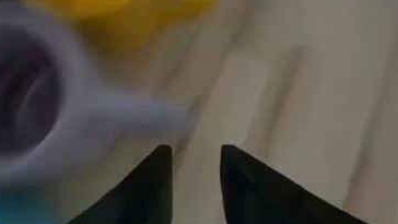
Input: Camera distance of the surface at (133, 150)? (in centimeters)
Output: 30.1
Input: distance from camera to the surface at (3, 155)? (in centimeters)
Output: 15.6
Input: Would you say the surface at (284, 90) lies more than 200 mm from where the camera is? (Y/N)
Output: Y
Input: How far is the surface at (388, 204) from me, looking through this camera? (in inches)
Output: 12.1
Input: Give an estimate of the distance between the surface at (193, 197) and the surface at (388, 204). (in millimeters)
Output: 163
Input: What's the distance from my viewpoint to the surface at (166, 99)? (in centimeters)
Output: 30.6
